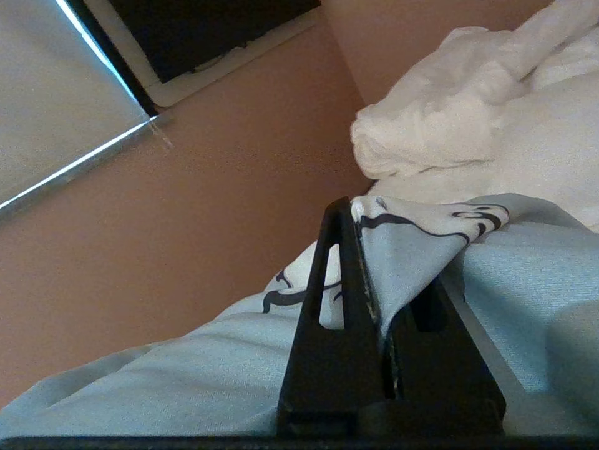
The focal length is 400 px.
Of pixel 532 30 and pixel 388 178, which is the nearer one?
pixel 532 30

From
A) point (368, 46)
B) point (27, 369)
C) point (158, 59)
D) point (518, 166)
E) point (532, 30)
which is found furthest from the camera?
point (368, 46)

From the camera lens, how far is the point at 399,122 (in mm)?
1086

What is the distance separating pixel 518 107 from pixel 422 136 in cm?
24.7

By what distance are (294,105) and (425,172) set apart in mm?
1087

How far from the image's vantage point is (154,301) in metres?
1.524

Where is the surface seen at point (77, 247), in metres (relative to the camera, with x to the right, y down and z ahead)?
(-0.701, 0.073, 1.344)

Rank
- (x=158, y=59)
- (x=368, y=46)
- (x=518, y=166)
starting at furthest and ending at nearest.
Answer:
(x=368, y=46) → (x=158, y=59) → (x=518, y=166)

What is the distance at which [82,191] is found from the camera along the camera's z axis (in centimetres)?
135.5

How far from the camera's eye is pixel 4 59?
1218 mm

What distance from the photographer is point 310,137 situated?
6.975 feet

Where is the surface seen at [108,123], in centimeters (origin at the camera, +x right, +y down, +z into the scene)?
(-63.6, -34.1, 141.3)

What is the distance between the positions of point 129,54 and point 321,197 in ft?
3.618

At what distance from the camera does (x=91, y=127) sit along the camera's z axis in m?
1.373

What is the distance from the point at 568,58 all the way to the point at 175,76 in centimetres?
128.8

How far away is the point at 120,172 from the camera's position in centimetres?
144.0

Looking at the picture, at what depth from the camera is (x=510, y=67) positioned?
0.966 metres

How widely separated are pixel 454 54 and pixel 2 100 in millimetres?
1339

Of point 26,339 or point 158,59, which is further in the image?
point 158,59

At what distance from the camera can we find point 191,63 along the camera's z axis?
158.6cm

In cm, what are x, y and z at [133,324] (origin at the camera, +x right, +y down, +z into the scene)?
(-57.7, 34.9, 146.8)

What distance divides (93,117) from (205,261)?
0.653m

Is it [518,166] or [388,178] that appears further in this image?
[388,178]
